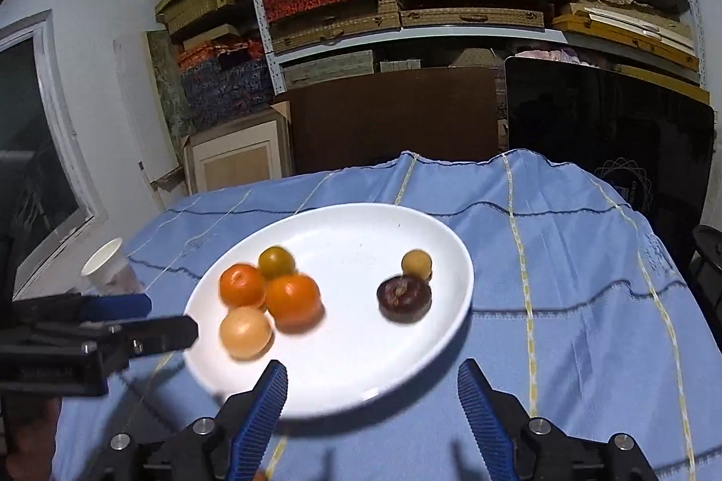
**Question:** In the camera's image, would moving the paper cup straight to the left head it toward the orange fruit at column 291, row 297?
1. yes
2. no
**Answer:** 2

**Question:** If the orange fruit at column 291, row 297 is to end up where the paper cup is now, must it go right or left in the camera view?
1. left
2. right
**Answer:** 1

